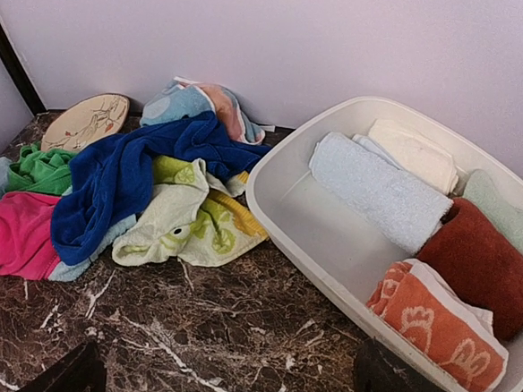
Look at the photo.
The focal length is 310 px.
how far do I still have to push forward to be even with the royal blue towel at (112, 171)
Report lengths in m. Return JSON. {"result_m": 0.280}
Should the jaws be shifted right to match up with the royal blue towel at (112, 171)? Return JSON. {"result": false}
